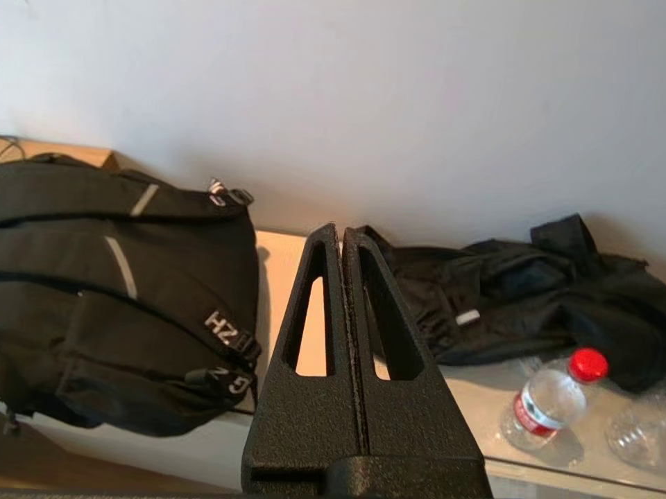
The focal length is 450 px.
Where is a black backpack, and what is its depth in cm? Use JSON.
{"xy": [60, 291], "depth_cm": 48.1}
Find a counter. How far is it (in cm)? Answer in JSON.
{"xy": [282, 252], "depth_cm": 80.4}
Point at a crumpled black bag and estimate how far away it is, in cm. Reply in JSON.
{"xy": [524, 299], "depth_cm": 61.4}
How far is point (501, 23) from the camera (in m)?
0.49
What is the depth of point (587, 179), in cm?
62.2
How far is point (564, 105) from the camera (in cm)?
54.9
